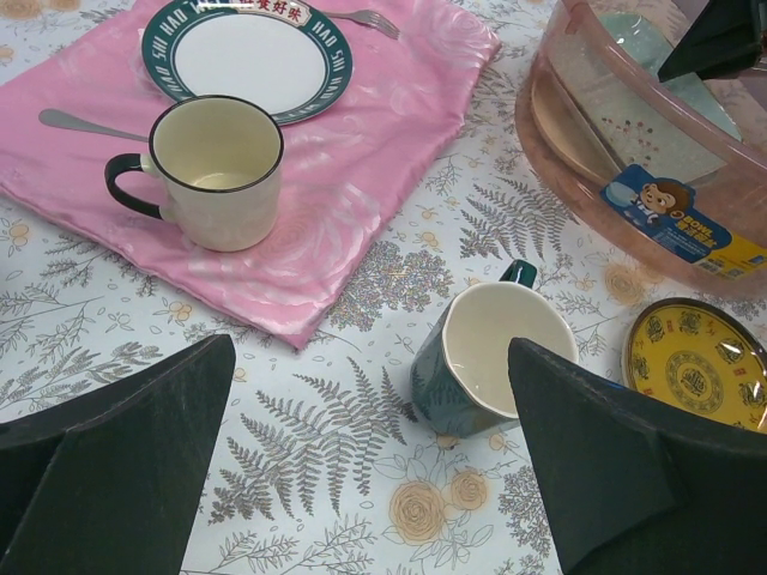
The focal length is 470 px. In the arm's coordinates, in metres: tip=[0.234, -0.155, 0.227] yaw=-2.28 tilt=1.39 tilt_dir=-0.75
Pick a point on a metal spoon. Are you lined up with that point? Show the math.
Metal spoon: at (74, 121)
Where the gripper would land if lowered straight down: (308, 458)
Error right in the picture ≈ -0.225 m
Error up in the picture ≈ 0.270 m
Picture right, in the arm's axes = (cos(yaw), sin(yaw)) = (cos(-2.28), sin(-2.28)) = (-0.651, -0.759)
Picture up, in the arm's axes = (-sin(yaw), cos(yaw)) = (0.759, -0.651)
Move = error right × picture right + error up × picture up = -0.225 × (-0.651, -0.759) + 0.270 × (0.759, -0.651) = (0.351, -0.005) m
Target = tip + move = (0.234, -0.155) + (0.351, -0.005) = (0.585, -0.160) m
Distance to move = √(0.351² + (-0.005)²) = 0.351 m
Lined up (within 0.02 m)? 0.351 ≥ 0.02, so no
